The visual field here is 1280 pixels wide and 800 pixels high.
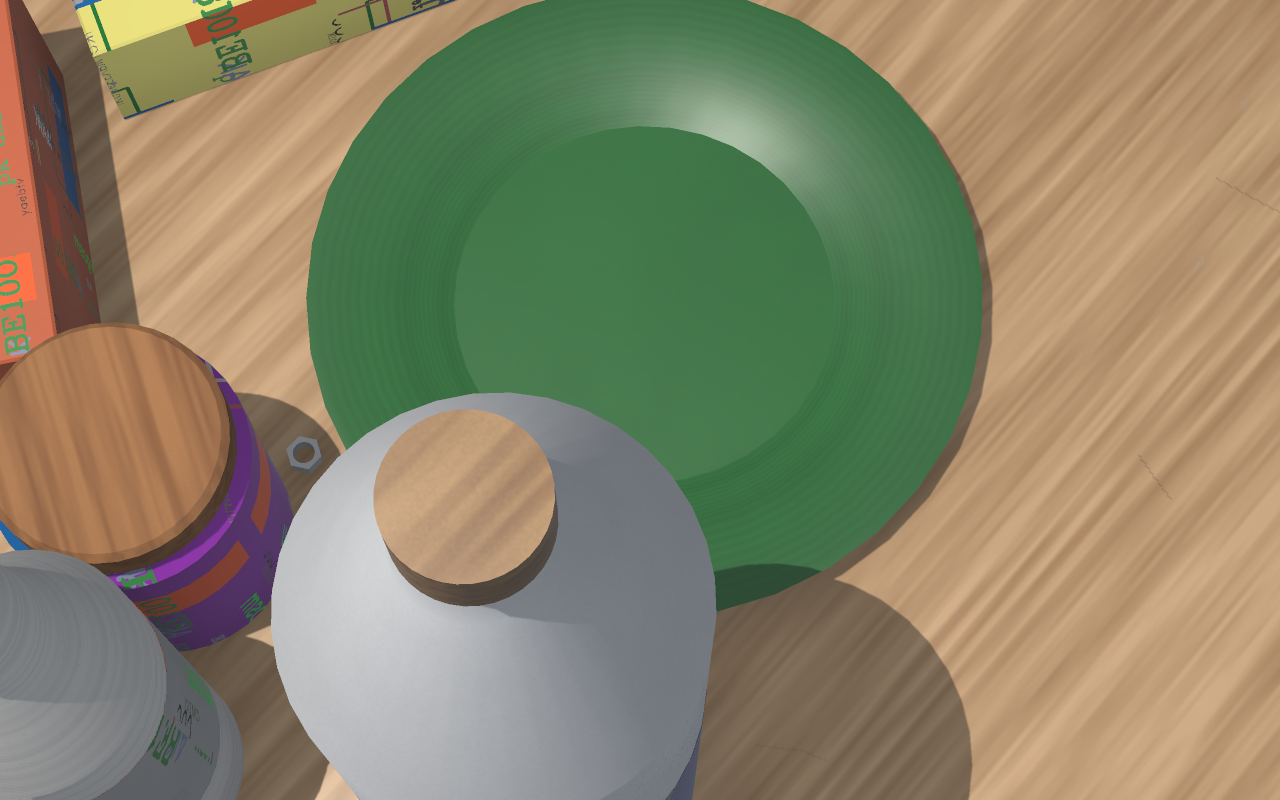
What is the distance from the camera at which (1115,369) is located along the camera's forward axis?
714mm

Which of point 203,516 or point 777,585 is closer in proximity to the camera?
point 203,516

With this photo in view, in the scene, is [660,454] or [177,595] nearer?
[177,595]

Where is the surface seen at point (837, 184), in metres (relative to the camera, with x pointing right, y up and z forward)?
(0.062, 0.068, 0.724)

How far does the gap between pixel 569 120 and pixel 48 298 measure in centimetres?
18.1

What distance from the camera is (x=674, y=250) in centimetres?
72.2

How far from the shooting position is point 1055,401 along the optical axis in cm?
71.0

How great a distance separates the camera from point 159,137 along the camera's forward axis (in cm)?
73.9

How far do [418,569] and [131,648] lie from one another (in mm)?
188

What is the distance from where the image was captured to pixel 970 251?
710 millimetres

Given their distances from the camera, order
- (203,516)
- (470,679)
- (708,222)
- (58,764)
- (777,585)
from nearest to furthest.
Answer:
(470,679), (58,764), (203,516), (777,585), (708,222)

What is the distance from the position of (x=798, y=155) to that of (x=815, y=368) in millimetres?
70

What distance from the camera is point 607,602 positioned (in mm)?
416

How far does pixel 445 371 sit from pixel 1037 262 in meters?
0.189

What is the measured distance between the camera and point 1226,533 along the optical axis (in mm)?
697

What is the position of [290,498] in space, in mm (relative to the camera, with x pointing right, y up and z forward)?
(-107, -30, 701)

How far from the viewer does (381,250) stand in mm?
714
